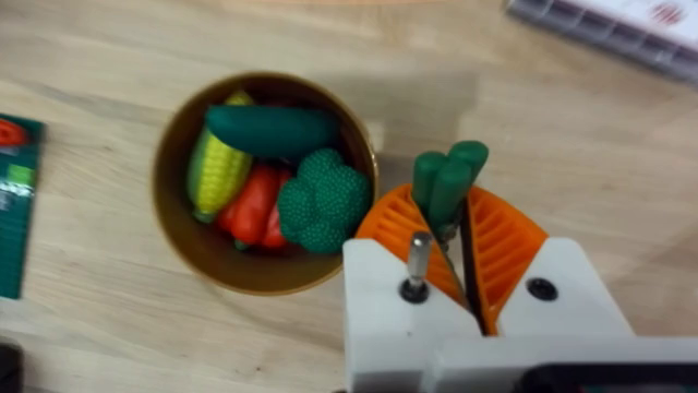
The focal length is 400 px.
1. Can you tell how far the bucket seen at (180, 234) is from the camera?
255 mm.
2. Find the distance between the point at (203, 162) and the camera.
256 mm.
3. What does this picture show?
A gripper with orange fingers holds a green-topped object beside a round brown bowl of toy vegetables on a light wooden table.
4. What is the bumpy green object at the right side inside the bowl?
Toy broccoli
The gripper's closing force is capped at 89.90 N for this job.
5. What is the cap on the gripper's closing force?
89.90 N
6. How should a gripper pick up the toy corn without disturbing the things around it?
Grip it gently and lift straight up
